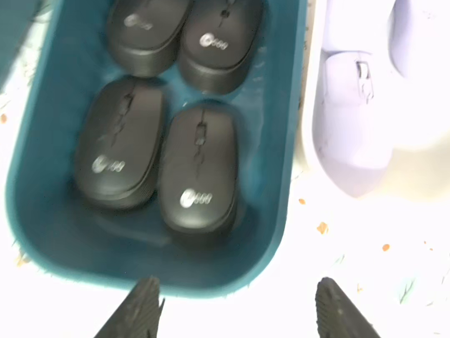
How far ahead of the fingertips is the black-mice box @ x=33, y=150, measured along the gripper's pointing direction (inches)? 3.6 inches
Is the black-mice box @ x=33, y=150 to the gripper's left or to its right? left
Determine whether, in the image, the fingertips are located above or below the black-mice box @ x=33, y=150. below
